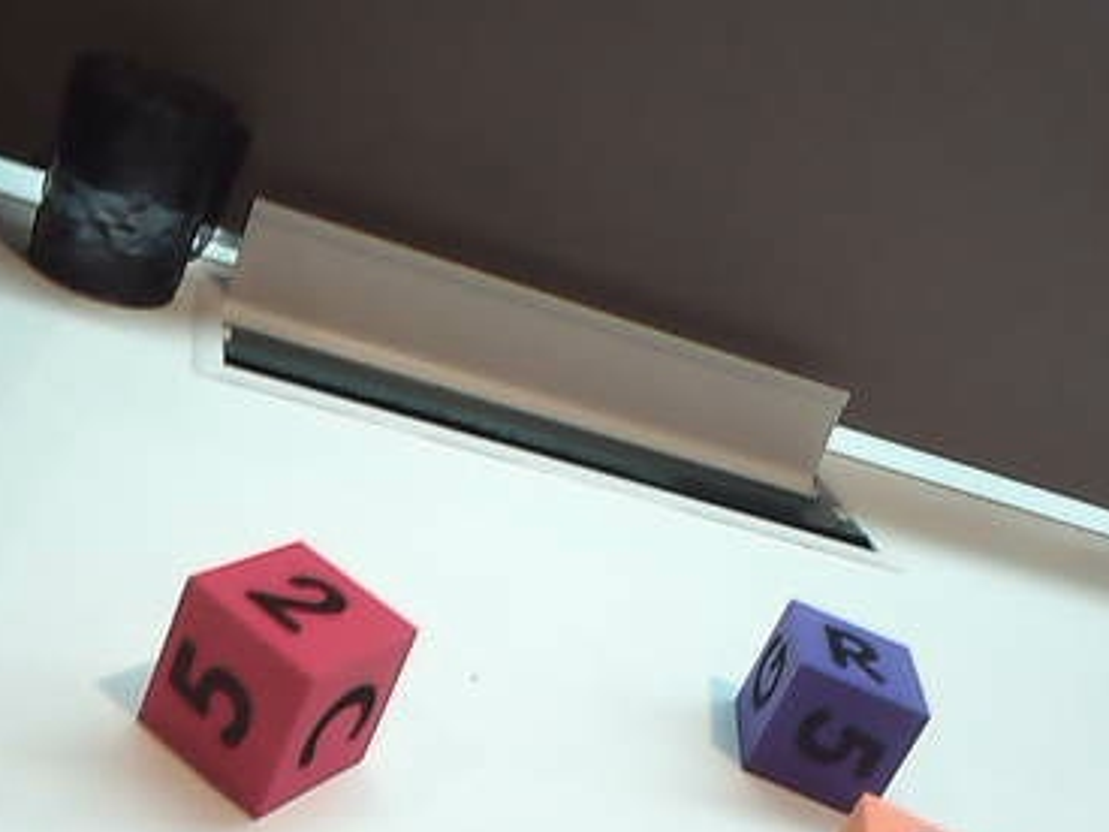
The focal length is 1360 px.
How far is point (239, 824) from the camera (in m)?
0.380
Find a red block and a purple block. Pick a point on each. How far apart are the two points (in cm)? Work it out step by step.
Red block: pixel (269, 688), depth: about 37.3 cm
Purple block: pixel (833, 709), depth: about 49.2 cm
Difference across the image: about 18.6 cm
Depth difference = 49.2 - 37.3 = 11.9 cm
Straight-line distance = sqrt(difference across the image^2 + depth difference^2) = sqrt(18.6^2 + 11.9^2) = 22.1 cm
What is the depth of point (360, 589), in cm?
41.2
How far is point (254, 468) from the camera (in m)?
0.568
